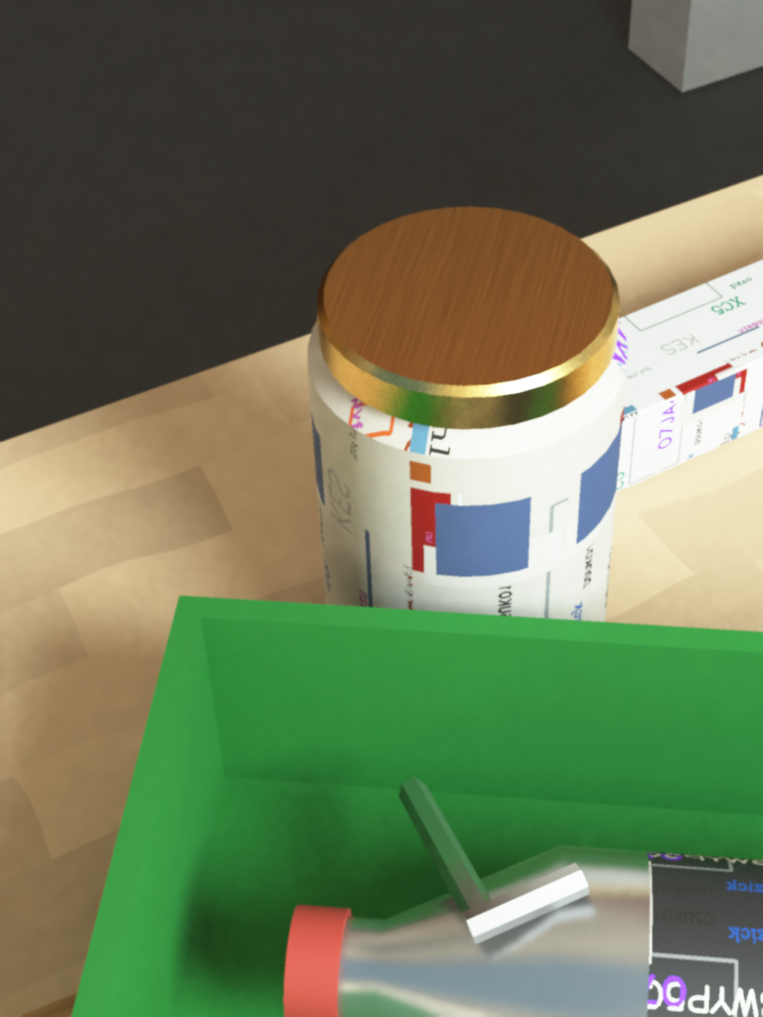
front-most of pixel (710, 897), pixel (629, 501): pixel (710, 897)
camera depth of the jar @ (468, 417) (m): 0.461
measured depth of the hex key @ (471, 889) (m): 0.433
